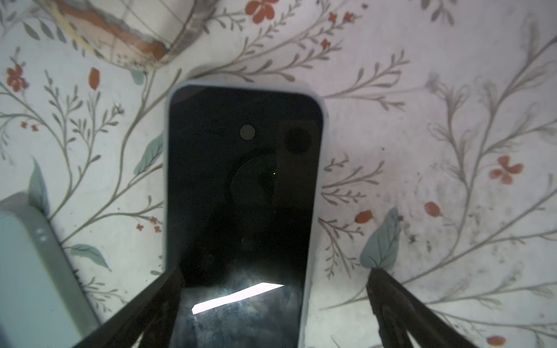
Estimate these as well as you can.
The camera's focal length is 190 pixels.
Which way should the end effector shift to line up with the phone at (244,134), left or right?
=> left
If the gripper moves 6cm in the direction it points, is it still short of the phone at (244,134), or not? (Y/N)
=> N
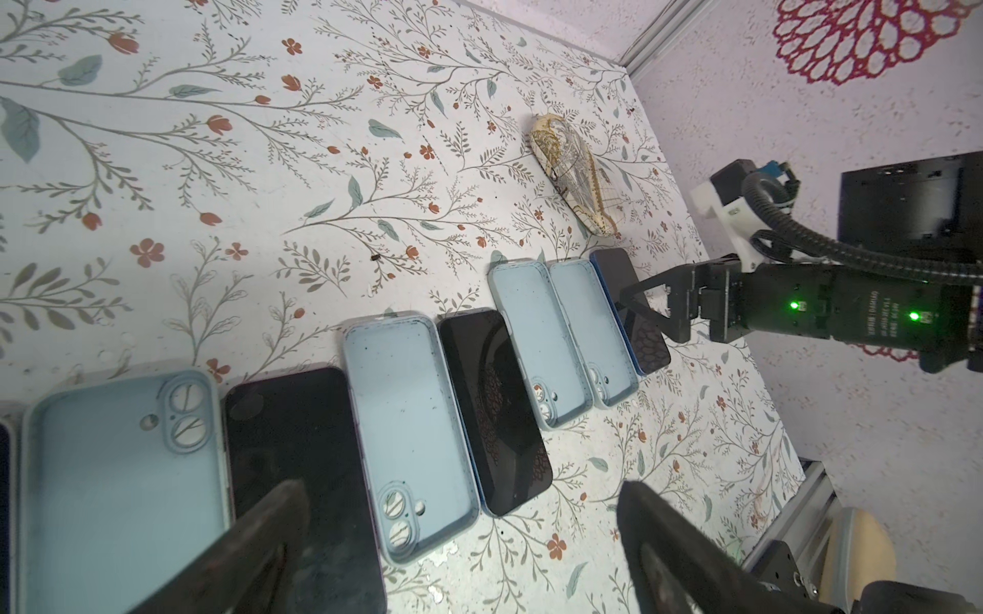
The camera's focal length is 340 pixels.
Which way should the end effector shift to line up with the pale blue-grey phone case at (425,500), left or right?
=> left
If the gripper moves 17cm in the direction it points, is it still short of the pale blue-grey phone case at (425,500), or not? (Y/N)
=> N
